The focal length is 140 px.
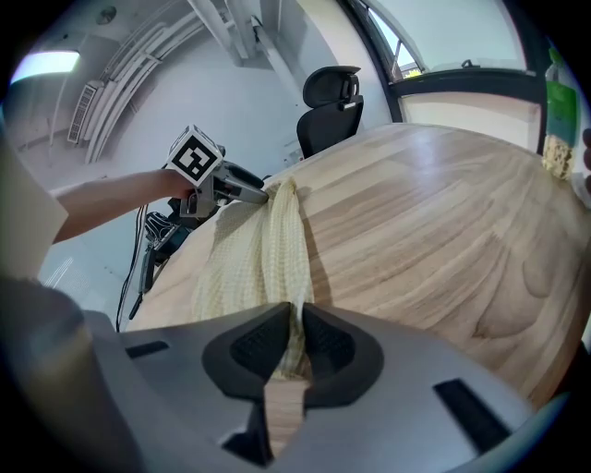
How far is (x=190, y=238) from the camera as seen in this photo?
548 millimetres

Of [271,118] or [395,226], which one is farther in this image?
[271,118]

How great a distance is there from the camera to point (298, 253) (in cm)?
14.3

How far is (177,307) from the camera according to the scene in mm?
212

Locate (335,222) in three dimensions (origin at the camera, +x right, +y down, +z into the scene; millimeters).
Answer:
(50, -15, 169)

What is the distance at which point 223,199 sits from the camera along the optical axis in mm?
254

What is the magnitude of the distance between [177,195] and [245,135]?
1.80 metres

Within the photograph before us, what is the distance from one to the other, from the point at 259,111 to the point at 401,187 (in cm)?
196.5

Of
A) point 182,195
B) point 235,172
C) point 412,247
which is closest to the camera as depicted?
point 412,247

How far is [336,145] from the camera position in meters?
0.48

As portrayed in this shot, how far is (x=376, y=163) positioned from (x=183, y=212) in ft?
1.28

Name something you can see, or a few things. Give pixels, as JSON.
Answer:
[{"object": "pants", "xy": [254, 254]}]

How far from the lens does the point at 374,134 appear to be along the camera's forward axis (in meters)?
0.39

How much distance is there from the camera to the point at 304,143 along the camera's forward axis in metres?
0.53

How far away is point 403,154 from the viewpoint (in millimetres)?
209

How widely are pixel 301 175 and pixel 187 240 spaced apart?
1.903 feet

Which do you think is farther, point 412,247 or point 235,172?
point 235,172

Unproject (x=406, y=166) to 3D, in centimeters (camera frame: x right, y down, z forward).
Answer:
(18.2, -11.0, 17.8)
